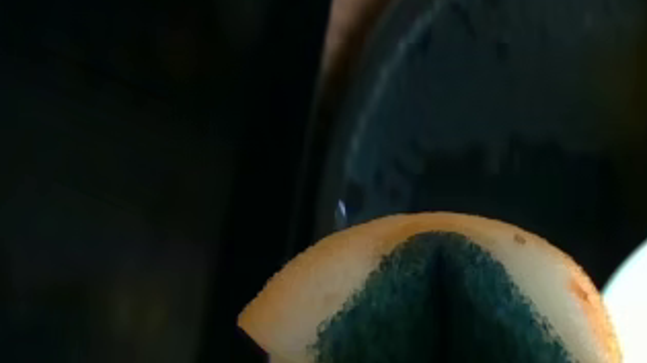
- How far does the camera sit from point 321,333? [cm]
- 7.4 cm
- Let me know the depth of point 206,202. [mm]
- 228 mm
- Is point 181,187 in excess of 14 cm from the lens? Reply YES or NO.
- YES
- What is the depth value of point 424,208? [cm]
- 26.6 cm
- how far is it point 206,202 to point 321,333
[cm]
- 15.9 cm
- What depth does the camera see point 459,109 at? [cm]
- 28.0 cm
